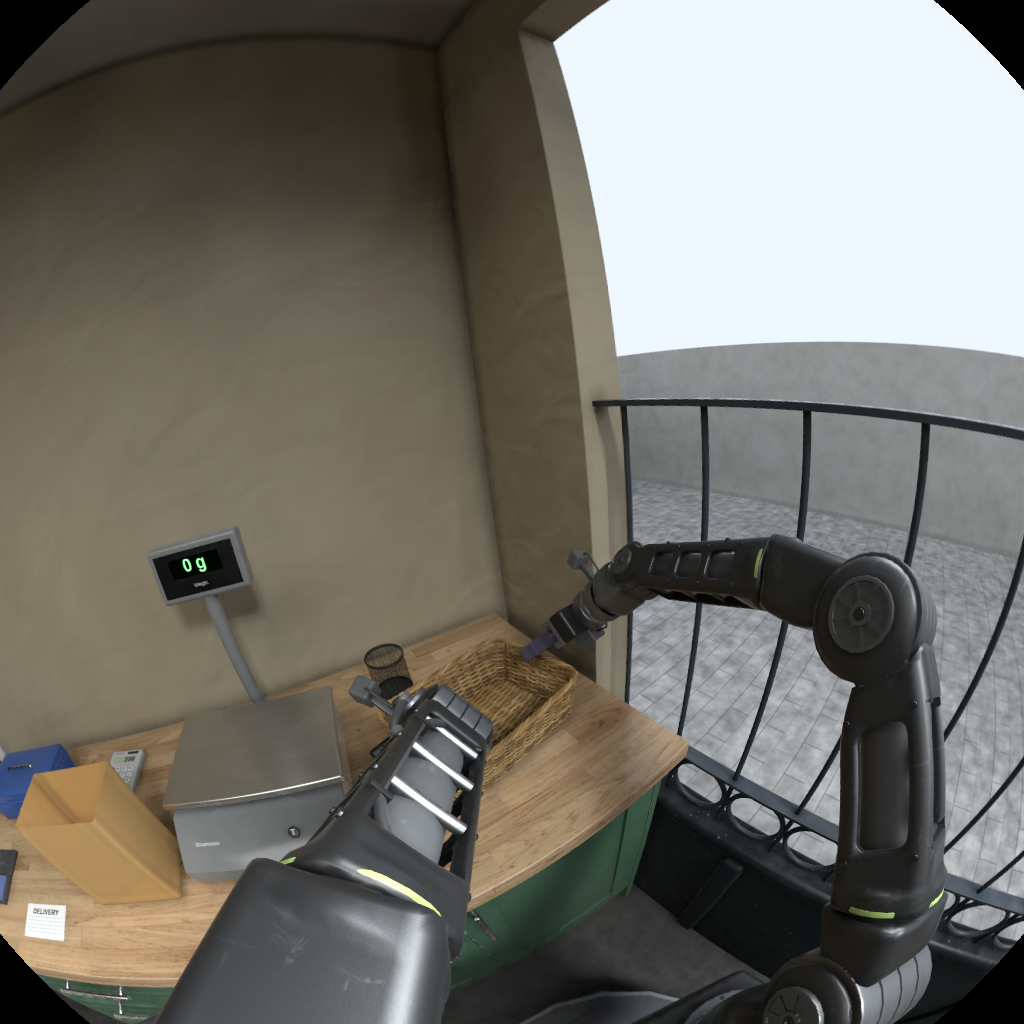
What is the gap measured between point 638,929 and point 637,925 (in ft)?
0.052

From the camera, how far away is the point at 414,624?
919mm

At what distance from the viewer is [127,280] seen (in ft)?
1.375

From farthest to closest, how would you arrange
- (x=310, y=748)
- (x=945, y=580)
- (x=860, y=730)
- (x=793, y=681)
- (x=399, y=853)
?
(x=945, y=580)
(x=793, y=681)
(x=310, y=748)
(x=860, y=730)
(x=399, y=853)

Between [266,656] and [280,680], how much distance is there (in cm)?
7.1

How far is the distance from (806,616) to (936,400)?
4.406m

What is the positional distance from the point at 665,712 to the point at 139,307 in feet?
7.501

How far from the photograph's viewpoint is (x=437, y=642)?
3.026ft

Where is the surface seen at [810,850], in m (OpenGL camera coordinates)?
(1.034, -1.172, -0.740)

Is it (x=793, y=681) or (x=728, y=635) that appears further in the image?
(x=728, y=635)

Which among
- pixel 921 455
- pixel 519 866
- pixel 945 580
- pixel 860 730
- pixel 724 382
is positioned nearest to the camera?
pixel 860 730

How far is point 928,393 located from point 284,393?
476.8 cm

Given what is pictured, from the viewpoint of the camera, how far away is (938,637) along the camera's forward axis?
1369 millimetres

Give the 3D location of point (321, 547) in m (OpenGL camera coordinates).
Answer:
(-0.397, -0.074, -0.767)

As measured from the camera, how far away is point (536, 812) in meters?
0.458

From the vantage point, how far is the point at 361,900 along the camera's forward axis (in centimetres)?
6.8

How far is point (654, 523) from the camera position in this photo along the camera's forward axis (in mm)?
4043

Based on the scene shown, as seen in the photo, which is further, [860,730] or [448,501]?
[448,501]

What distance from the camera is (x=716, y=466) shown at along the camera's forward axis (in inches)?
184.44

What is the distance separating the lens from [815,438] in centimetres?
345.1

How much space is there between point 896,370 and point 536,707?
446.6cm

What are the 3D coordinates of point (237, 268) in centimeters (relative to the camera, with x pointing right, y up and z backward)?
(-53.9, 47.8, -55.2)
